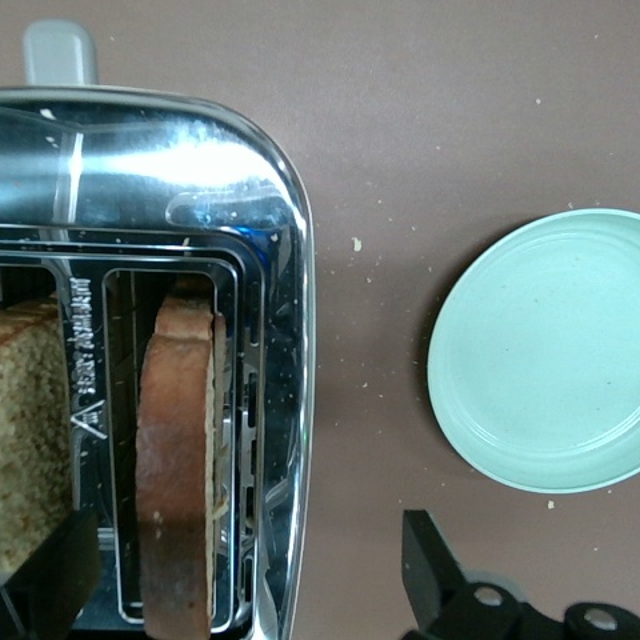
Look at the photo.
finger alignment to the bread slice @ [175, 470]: left: 1 inch, up: 1 inch
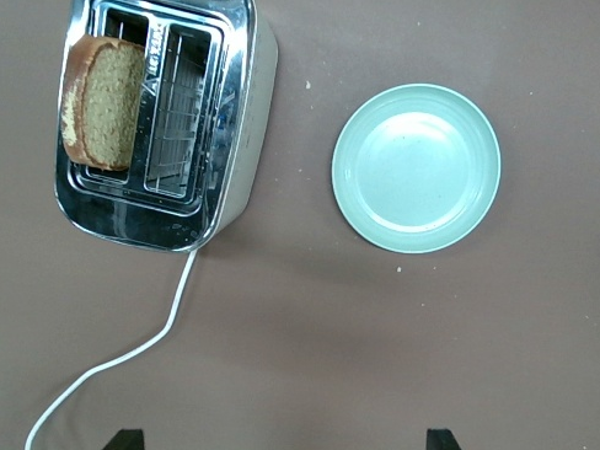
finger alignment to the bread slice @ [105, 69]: left: 6 inches, up: 8 inches
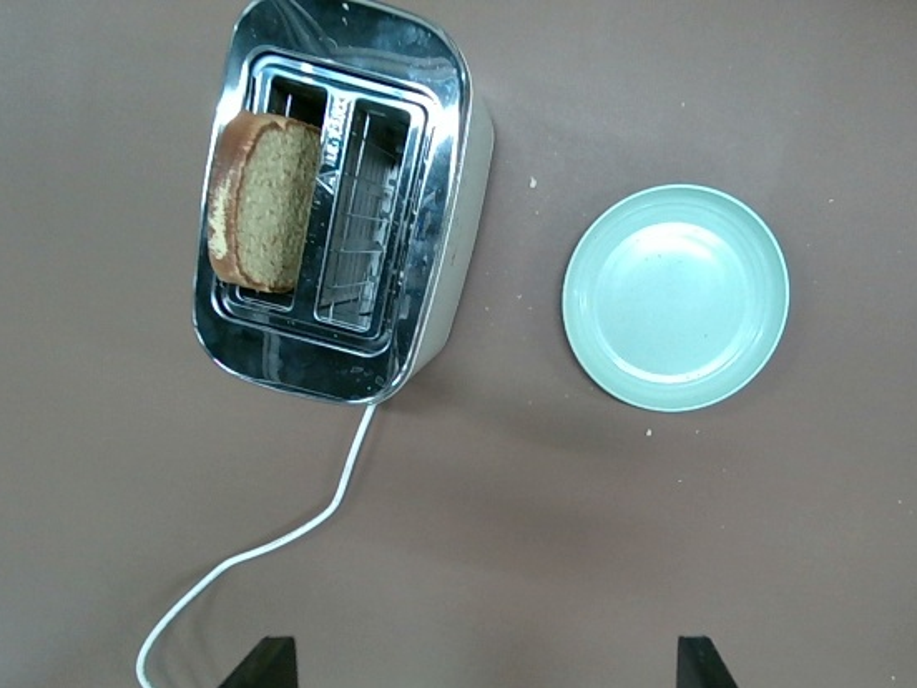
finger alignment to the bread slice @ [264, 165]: left: 6 inches, up: 7 inches
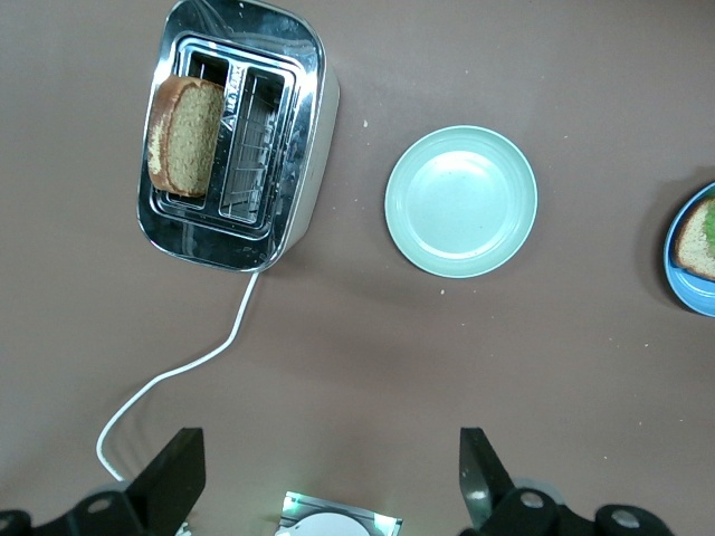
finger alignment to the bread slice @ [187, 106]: left: 5 inches, up: 7 inches
